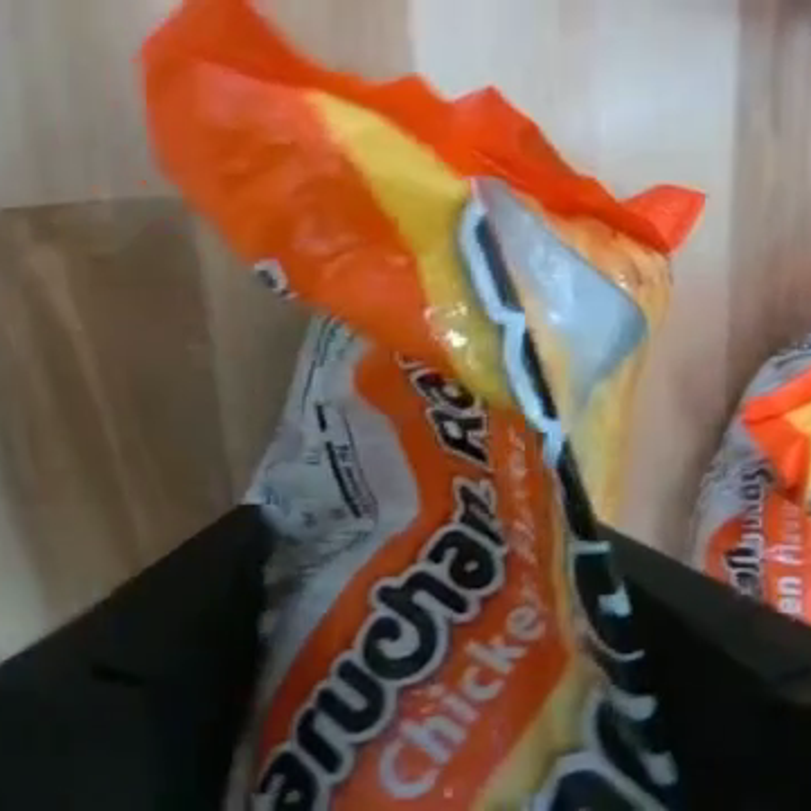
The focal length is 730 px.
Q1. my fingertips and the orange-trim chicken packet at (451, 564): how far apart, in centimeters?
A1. 3.0 cm from the fingertips.

